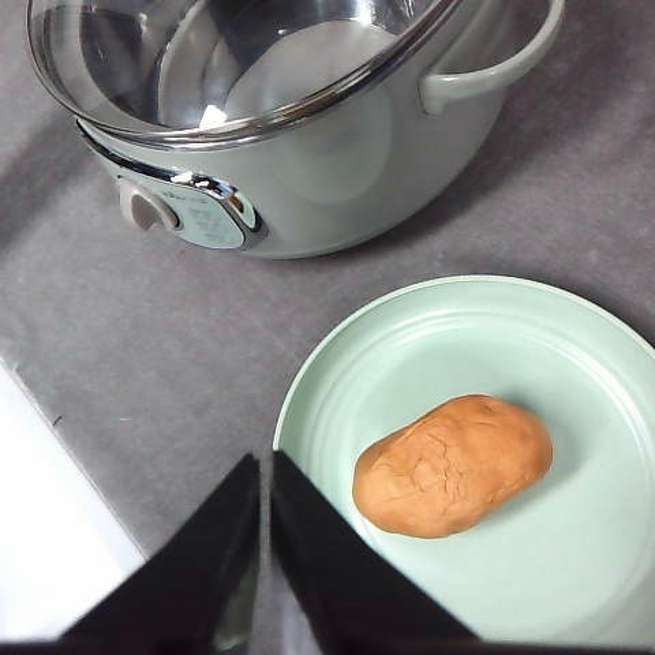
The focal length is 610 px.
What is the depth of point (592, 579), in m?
0.281
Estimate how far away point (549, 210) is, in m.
0.348
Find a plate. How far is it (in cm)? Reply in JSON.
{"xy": [579, 355], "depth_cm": 31.0}
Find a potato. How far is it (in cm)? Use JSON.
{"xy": [455, 466], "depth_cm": 26.6}
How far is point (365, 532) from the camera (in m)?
0.322
